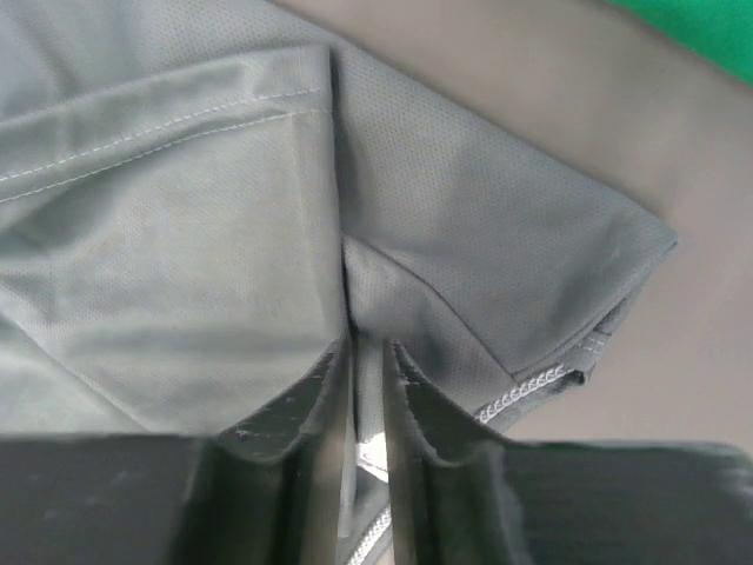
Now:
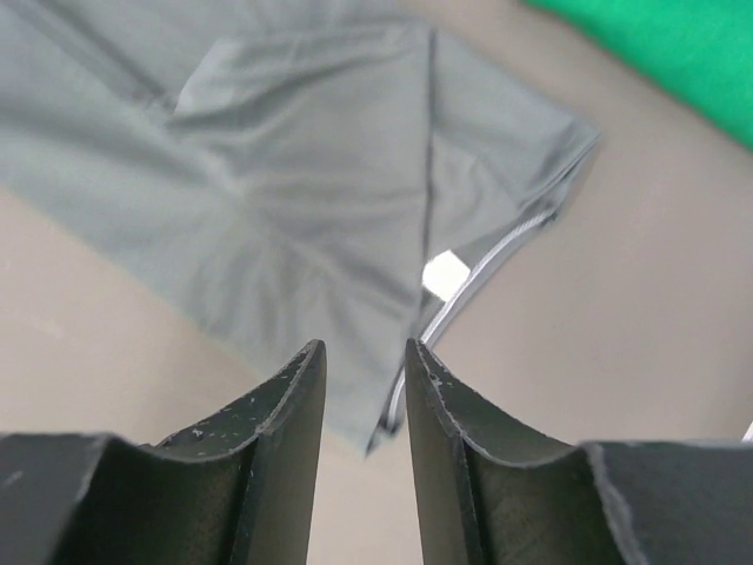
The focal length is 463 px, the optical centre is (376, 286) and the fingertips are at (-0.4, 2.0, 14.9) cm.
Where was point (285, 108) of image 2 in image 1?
[101, 219]
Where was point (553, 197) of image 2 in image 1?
[579, 359]
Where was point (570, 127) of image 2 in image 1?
[610, 224]
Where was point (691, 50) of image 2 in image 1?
out of view
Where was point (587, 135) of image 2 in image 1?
[649, 246]
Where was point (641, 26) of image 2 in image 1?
out of view
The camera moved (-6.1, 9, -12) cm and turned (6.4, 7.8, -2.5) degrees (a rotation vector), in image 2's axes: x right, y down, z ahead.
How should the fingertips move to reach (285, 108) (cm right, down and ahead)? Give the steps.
Same point in image 1: (101, 219)
Lens distortion: small
With the camera's turn undone = (101, 219) rotated by (-6.4, -7.8, 2.5) degrees = (14, 253)
Parallax in x = 14 - 285 = -271 px
Pixels from centre = 14 - 376 = -362 px
Depth = (focal length * move right - pixels from centre * move ahead) / parallax = (463 * (-6.1) - (-362) * (-12)) / (-271) = (-2824.3 - 4344) / (-271) = -7168.3 / (-271) = 26.5 cm
Right of the camera = (x - centre x) * depth / focal length = (285 - 376) * 26.5 / 463 = -5.2 cm
Down from the camera = (y - centre y) * depth / focal length = (108 - 286) * 26.5 / 463 = -10.2 cm
Offset = (right, down, depth) - fingertips = (-5.2, -10.2, 26.5) - (-0.4, 2.0, 14.9) = (-4.8, -12.2, 11.6) cm
Between the fingers? no
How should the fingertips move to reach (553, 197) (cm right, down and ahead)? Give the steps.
Same point in image 1: (579, 359)
Lens distortion: small
With the camera's turn undone = (579, 359) rotated by (-6.4, -7.8, 2.5) degrees = (507, 416)
Parallax in y = 416 - 197 = 219 px
Pixels from centre = 416 - 286 = 130 px
Depth = (focal length * move down - pixels from centre * move ahead) / parallax = (463 * 9 - 130 * (-12)) / 219 = (4167 - (-1560)) / 219 = 5727 / 219 = 26.2 cm
Right of the camera = (x - centre x) * depth / focal length = (553 - 376) * 26.2 / 463 = 10.0 cm
Down from the camera = (y - centre y) * depth / focal length = (197 - 286) * 26.2 / 463 = -5.0 cm
Offset = (right, down, depth) - fingertips = (10.0, -5.0, 26.2) - (-0.4, 2.0, 14.9) = (10.4, -7.0, 11.3) cm
Between the fingers? no
